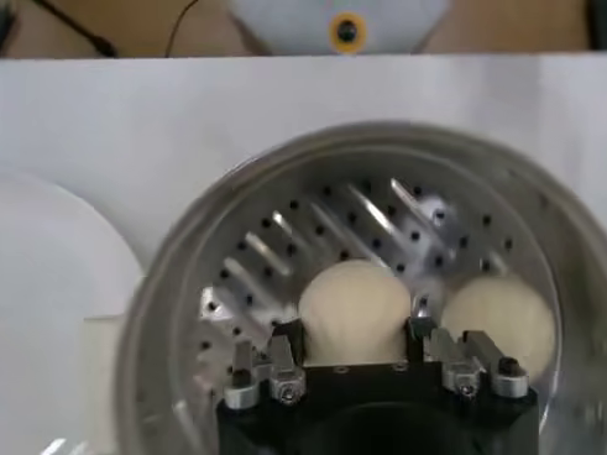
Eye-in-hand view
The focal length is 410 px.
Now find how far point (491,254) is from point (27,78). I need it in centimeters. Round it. 45 cm
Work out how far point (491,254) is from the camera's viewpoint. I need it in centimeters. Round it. 28 cm
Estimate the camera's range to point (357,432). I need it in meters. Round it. 0.13 m
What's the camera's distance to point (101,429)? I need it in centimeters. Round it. 25 cm
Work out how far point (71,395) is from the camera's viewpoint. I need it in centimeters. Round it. 44 cm
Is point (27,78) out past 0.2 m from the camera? Yep
